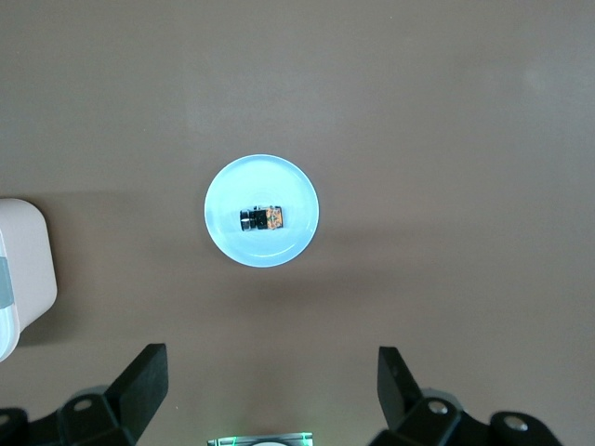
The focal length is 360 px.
depth reading for the point at (406, 416) (inches) = 4.1
depth reading for the point at (423, 128) (inches) = 23.2
depth reading for the point at (298, 254) (inches) = 24.2
depth reading for the point at (554, 61) (inches) = 22.8
depth reading for the point at (382, 353) (inches) = 5.7
depth reading for the point at (341, 171) (inches) = 23.4
range to the point at (456, 335) (inches) = 25.9
